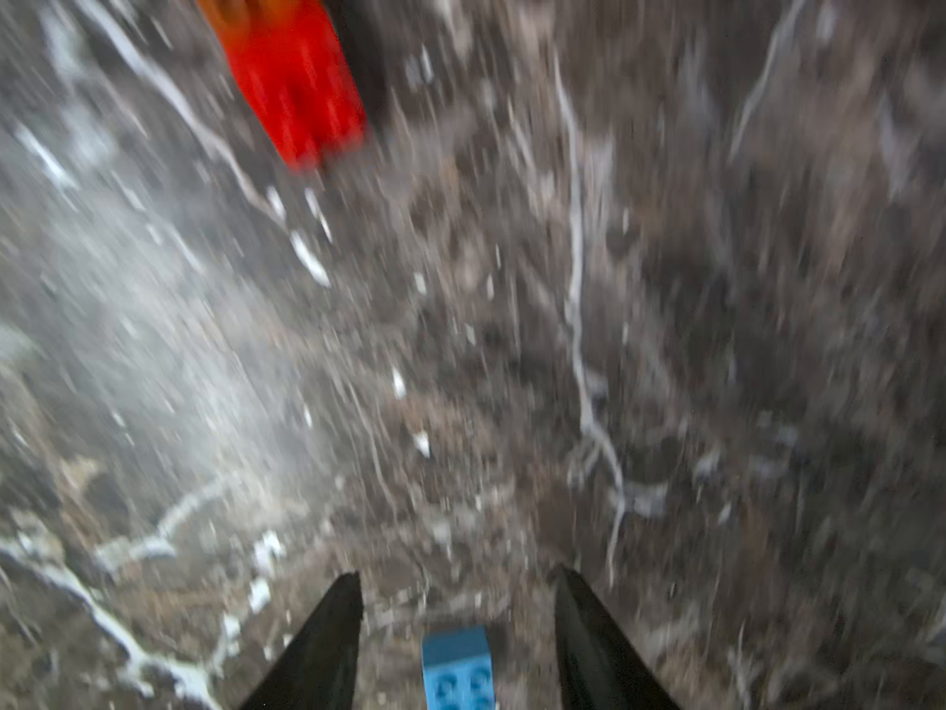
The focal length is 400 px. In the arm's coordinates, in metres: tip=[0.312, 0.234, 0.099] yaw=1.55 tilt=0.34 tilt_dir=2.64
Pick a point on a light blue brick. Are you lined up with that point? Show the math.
Light blue brick: at (454, 654)
Going straight down, the gripper lands at: (422, 450)
Offset right in the image ≈ 0.014 m
Offset up in the image ≈ -0.092 m
Image right, in the arm's axes = (cos(yaw), sin(yaw)) = (cos(1.55), sin(1.55)) = (0.021, 1.000)
Image up, in the arm's axes = (-sin(yaw), cos(yaw)) = (-1.000, 0.021)
Move = offset right × image right + offset up × image up = 0.014 × (0.021, 1.000) + (-0.092) × (-1.000, 0.021) = (0.092, 0.012) m
Target = tip + move = (0.312, 0.234) + (0.092, 0.012) = (0.404, 0.246) m
Length of the move = √(0.092² + 0.012²) = 0.093 m
Lined up (within 0.02 m)? 0.093 ≥ 0.02, so no
